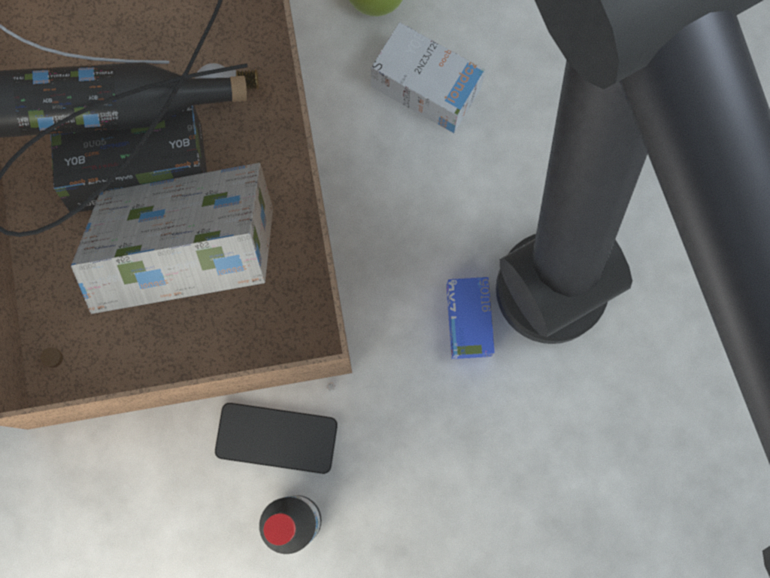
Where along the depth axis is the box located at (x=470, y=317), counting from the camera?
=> 1.29m
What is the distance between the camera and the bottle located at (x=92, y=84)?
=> 1.22m
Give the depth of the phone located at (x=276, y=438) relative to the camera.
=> 1.29m
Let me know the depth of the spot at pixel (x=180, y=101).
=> 1.26m
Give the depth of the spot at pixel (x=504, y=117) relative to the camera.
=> 1.37m
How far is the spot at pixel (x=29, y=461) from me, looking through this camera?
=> 1.30m
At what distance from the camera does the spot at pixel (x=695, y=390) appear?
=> 1.31m
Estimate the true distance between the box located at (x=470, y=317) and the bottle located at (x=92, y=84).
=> 0.51m
